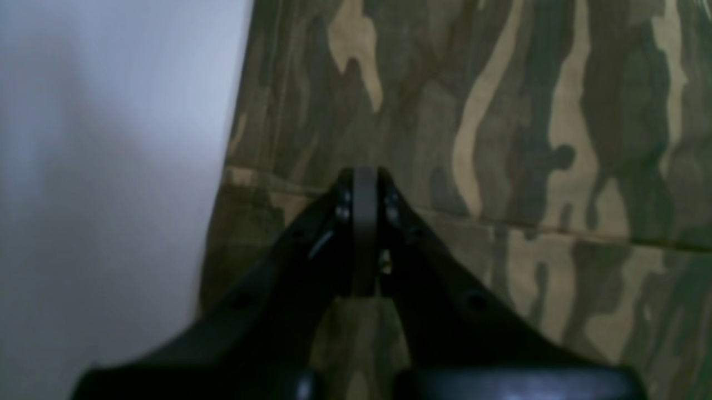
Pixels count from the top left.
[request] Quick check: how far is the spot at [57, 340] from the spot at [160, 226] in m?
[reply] 0.078
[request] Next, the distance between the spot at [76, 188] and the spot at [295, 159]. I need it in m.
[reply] 0.105
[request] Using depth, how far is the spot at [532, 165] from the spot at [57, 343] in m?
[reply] 0.226
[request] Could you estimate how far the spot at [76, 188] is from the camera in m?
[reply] 0.137
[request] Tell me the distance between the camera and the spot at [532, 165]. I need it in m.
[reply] 0.115
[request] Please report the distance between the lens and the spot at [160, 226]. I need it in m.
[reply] 0.133
